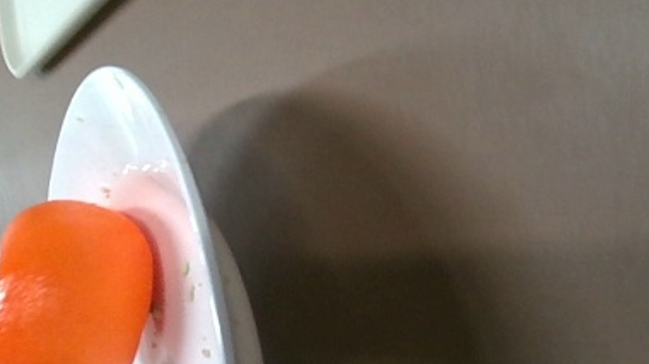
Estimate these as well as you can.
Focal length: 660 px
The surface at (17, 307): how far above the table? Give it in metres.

0.080 m

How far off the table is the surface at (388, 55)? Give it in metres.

0.000 m

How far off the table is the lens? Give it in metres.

0.142 m

